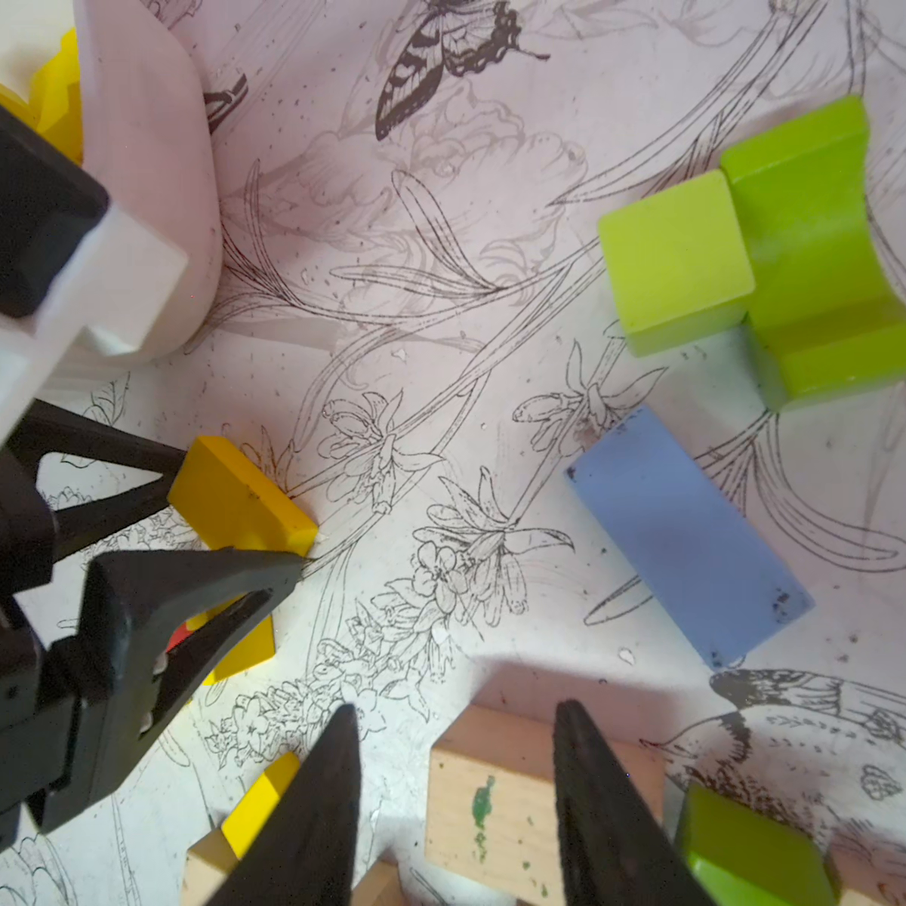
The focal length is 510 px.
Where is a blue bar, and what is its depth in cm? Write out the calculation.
Pixel: (685, 534)
Endpoints: (638, 575), (731, 503)
Size in the image = √((731 - 638)² + (575 - 503)²) = 118 px
Physical size ≈ 2.9 cm
Depth = focal length · physical size / size in the image = 510 · 2.9 / 118 = 12.5 cm
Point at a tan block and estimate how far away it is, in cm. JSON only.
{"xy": [488, 792], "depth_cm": 13.4}
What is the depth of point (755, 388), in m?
0.140
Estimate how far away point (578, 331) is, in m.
0.161
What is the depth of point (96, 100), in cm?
15.8
